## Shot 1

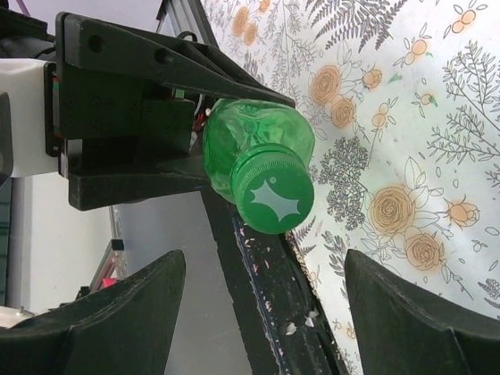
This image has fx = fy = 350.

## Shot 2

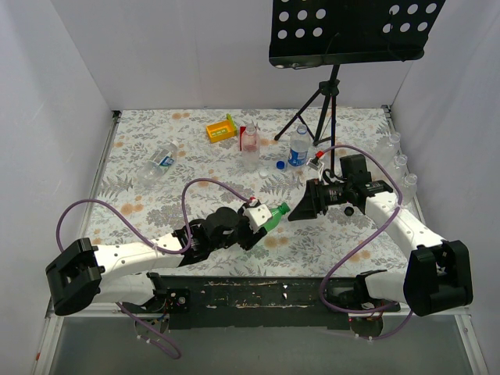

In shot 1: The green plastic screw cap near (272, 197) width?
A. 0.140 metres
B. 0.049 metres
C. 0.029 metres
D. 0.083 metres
C
